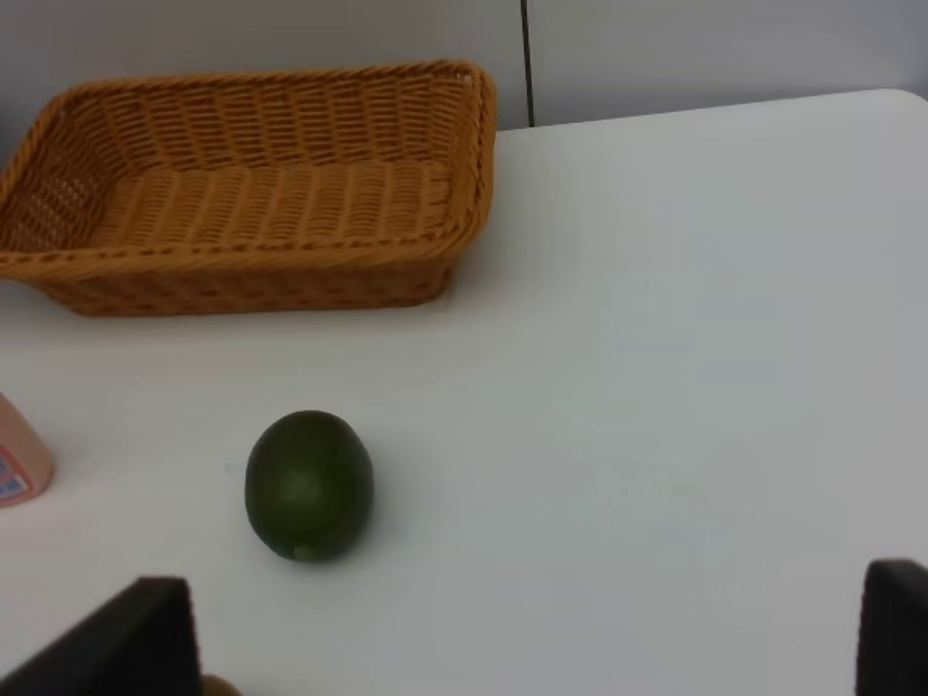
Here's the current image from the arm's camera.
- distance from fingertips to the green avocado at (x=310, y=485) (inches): 11.9
